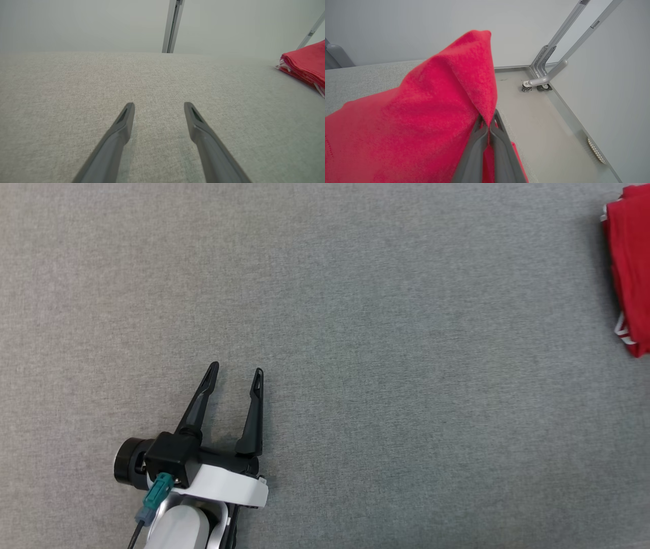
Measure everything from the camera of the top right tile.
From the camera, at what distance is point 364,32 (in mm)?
388

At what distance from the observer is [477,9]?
0.443 m

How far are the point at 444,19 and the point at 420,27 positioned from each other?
3.51 inches

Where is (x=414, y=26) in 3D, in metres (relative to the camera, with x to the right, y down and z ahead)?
(-0.251, -0.224, 0.425)

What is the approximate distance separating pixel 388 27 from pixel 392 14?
5.2cm

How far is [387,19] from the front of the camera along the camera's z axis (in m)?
0.380

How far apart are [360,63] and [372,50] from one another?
0.073 m

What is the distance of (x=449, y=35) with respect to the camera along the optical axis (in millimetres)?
499

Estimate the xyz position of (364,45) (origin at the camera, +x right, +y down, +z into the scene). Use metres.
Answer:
(-0.429, -0.160, 0.420)

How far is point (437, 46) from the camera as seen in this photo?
0.522 meters

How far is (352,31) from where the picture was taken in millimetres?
374

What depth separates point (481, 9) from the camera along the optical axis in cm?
44.8

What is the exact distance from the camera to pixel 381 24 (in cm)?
38.5

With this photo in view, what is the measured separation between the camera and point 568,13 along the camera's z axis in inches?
22.19

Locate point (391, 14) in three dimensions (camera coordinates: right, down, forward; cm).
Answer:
(-29.6, -23.5, 37.4)
